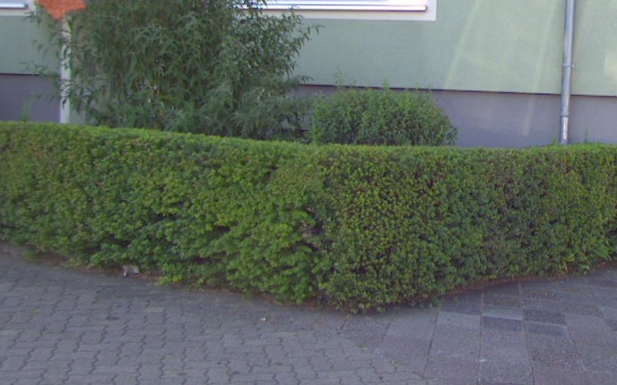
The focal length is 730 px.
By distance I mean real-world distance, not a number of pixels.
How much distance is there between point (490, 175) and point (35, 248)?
11.7ft

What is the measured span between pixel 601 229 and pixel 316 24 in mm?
3424

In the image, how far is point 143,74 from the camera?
21.6 feet

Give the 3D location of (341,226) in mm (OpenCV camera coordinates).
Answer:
(231, 215, 4858)

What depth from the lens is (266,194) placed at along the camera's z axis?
500 cm

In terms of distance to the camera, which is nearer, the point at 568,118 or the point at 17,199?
the point at 17,199

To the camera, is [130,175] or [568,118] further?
[568,118]

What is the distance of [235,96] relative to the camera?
6.46 meters

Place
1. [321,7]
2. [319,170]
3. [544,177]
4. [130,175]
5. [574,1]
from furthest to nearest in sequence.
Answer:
[321,7], [574,1], [544,177], [130,175], [319,170]

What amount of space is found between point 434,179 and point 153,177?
6.53ft

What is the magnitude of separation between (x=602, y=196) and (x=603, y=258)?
0.85m

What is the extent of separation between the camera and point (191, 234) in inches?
208

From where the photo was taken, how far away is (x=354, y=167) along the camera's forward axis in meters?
4.85

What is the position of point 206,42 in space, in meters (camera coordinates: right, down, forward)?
(-0.87, -1.27, 6.52)

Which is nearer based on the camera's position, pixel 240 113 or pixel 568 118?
pixel 240 113

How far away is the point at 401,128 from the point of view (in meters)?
6.34

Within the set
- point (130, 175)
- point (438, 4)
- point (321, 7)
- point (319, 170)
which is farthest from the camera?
point (321, 7)

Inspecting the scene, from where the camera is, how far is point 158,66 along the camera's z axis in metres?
6.67

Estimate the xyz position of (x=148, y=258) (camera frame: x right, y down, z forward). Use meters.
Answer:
(-1.14, 0.46, 5.59)

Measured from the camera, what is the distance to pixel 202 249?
5.24m

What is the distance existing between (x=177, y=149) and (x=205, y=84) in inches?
56.8

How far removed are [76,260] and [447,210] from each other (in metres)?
2.80

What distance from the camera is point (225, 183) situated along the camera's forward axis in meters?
5.13
